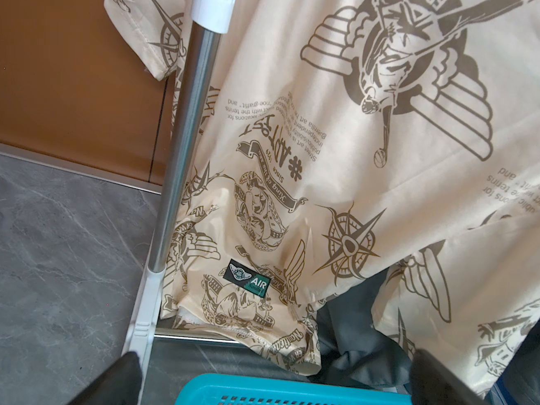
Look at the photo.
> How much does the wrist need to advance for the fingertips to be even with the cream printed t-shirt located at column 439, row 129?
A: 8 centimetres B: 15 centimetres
B
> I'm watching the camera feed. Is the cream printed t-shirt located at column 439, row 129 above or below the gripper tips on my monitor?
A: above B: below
A
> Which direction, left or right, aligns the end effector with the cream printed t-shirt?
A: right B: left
A
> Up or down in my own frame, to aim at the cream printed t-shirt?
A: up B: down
A
